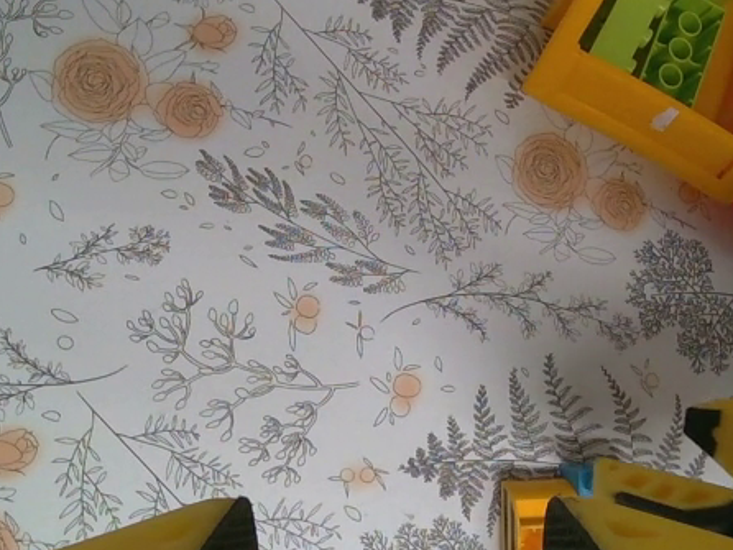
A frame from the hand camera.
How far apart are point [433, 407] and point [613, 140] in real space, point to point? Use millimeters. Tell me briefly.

Around 154 millimeters.

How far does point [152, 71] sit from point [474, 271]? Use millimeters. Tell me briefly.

Best guess: 175 millimeters.

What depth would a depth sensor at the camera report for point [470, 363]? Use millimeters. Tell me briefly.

Close to 299 millimeters.

